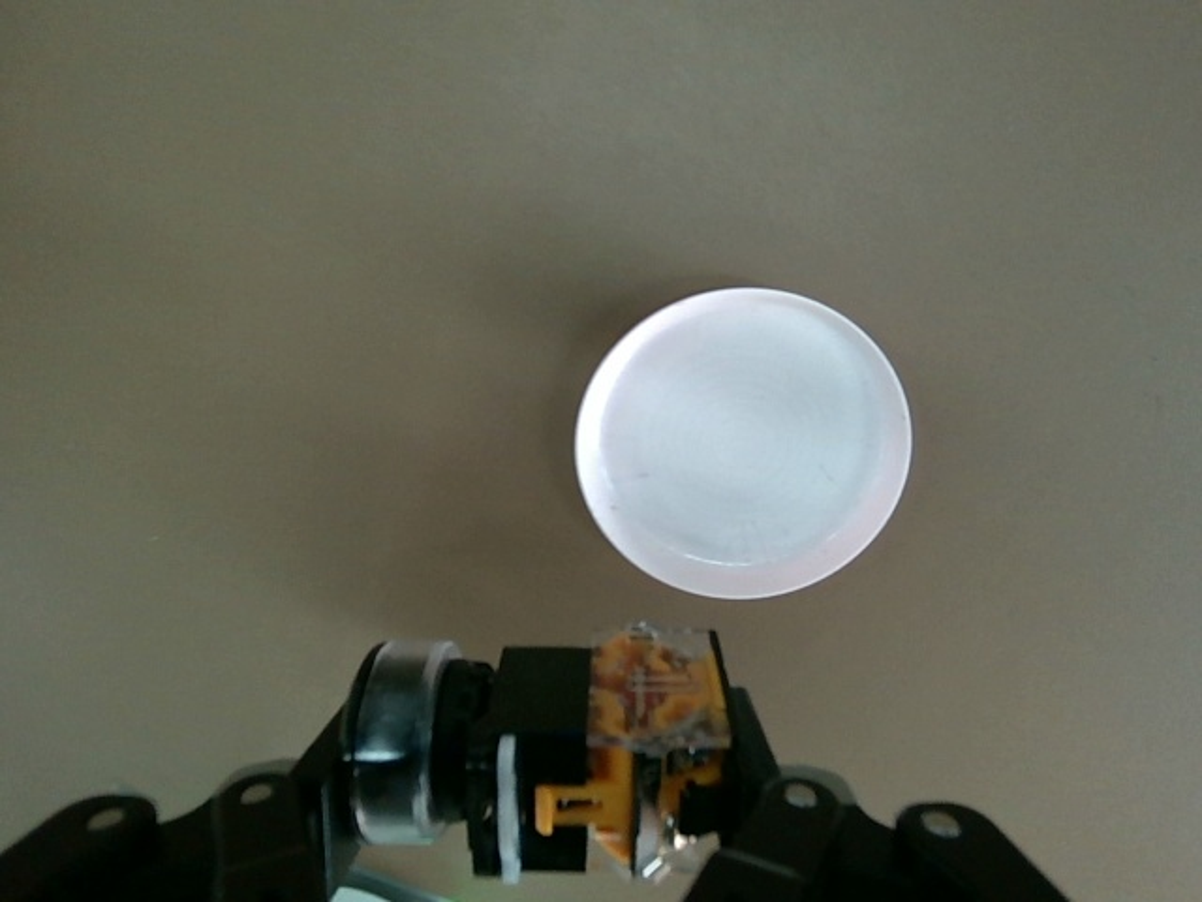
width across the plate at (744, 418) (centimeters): 18.5
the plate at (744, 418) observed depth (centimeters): 41.6
